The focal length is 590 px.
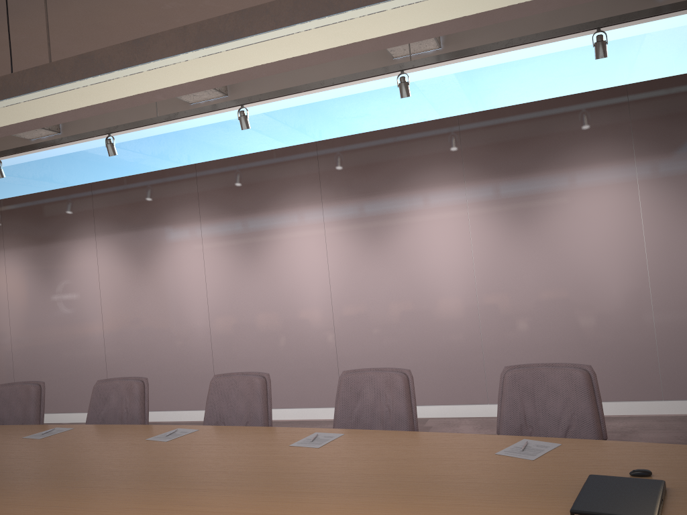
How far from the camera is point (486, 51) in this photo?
15.4 feet

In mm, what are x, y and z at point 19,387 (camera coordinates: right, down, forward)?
(-2479, 994, 4556)

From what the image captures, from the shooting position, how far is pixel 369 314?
633 cm

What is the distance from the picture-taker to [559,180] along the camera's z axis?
5.69m

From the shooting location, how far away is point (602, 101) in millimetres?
5564

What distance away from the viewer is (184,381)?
711 cm

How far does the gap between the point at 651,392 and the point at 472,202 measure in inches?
94.4

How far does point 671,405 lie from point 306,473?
435cm

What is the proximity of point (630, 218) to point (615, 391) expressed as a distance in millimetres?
1609

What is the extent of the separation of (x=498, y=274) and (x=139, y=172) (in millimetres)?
4745

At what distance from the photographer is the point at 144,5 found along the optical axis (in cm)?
325

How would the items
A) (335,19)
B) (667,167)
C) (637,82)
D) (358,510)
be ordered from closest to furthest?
1. (358,510)
2. (335,19)
3. (667,167)
4. (637,82)

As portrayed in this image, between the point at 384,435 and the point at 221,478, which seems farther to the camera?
the point at 384,435

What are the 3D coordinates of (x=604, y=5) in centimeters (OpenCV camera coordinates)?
(244, -236, 557)

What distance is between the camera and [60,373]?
7.74m

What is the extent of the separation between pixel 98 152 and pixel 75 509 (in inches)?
259

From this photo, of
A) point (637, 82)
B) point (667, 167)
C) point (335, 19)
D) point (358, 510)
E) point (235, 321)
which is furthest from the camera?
point (235, 321)

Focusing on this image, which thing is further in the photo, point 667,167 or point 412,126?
point 412,126

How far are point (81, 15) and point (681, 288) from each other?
17.0 ft

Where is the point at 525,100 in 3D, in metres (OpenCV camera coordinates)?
(1.87, -1.62, 6.11)

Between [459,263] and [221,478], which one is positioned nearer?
[221,478]

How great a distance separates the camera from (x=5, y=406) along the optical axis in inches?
179

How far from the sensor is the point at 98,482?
252 centimetres
